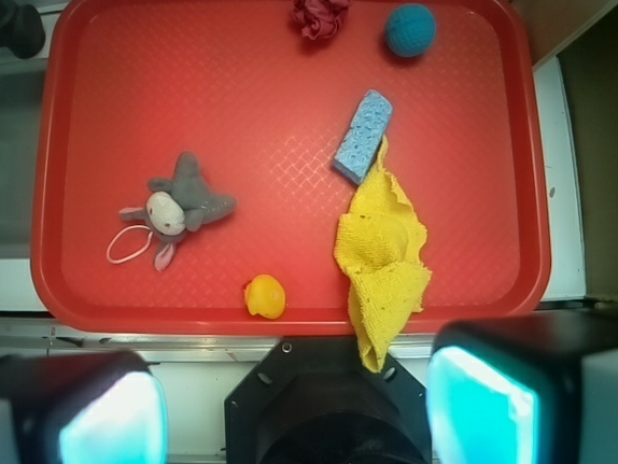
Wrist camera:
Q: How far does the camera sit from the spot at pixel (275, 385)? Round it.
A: ~10 in
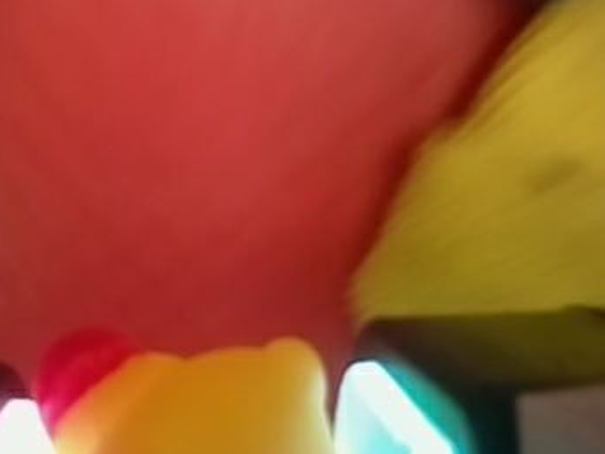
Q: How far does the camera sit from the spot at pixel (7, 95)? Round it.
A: ~3 in
